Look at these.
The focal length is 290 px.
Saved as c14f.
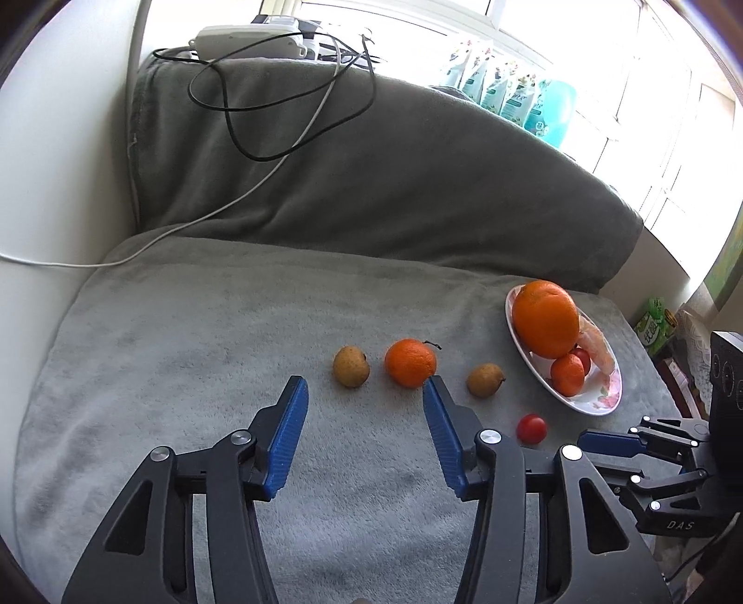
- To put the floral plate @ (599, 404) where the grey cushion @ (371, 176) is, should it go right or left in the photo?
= left
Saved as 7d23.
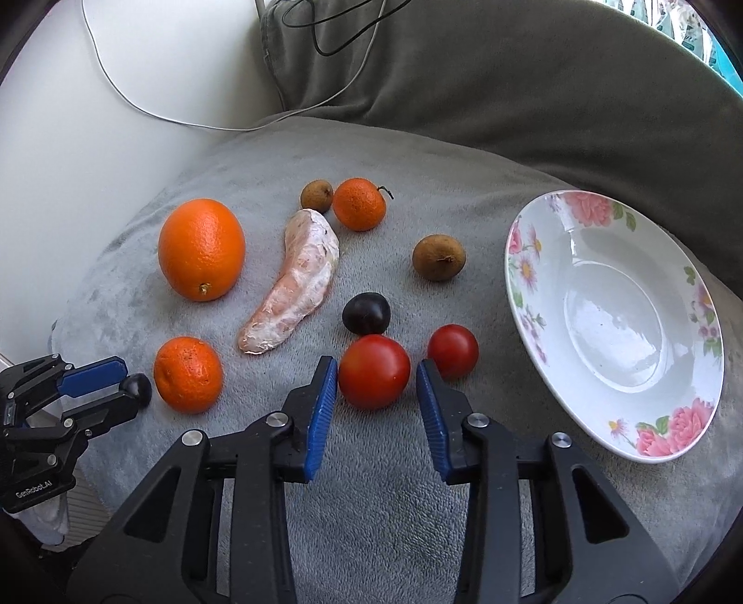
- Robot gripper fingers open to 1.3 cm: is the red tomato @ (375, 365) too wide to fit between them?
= Yes
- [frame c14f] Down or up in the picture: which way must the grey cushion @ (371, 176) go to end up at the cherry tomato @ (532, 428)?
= down
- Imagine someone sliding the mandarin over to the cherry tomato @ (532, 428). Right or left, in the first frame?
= right
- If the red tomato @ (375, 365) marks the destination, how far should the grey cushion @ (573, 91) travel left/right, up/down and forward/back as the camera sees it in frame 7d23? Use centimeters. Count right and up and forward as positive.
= (-18.2, -21.2, -5.3)
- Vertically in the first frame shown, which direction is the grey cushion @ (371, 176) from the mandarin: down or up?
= up
